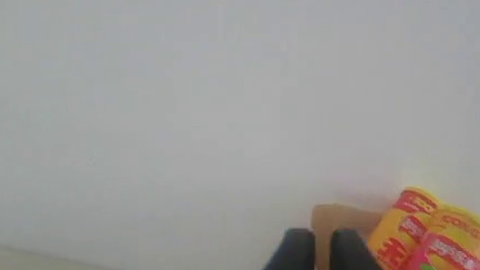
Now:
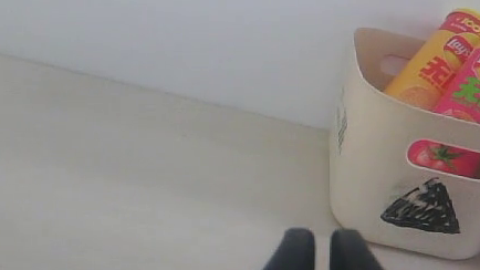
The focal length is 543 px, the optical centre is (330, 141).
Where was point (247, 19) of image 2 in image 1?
[206, 198]
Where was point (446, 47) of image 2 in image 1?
[400, 227]
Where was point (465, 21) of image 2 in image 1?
[417, 200]
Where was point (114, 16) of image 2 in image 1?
[72, 198]
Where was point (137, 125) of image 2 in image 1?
out of view
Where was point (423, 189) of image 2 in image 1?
out of view
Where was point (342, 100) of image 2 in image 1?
out of view
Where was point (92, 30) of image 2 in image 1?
[48, 212]
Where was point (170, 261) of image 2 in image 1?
out of view
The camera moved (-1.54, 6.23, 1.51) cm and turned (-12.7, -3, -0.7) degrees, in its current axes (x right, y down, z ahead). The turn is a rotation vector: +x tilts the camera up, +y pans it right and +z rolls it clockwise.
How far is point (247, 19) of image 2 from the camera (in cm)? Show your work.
In image 1: (206, 198)
Lens distortion: small
With the camera's turn undone = (206, 198) rotated by (12.7, 3, 0.7) degrees = (236, 76)
Shift in y = 76 - 19 = 57 px
Pixels from centre = 76 - 141 = -65 px
Depth = (focal length * move down - pixels from centre * move ahead) / shift = (543 * 6.23 - (-65) * 1.51) / 57 = (3382.89 - (-98.15)) / 57 = 3481.04 / 57 = 61.1 cm
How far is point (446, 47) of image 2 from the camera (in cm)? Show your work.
In image 1: (400, 227)
Lens distortion: small
With the camera's turn undone = (400, 227) rotated by (12.7, 3, 0.7) degrees = (428, 107)
Shift in y = 107 - 47 = 60 px
Pixels from centre = 107 - 141 = -34 px
Depth = (focal length * move down - pixels from centre * move ahead) / shift = (543 * 6.23 - (-34) * 1.51) / 60 = (3382.89 - (-51.34)) / 60 = 3434.23 / 60 = 57.2 cm
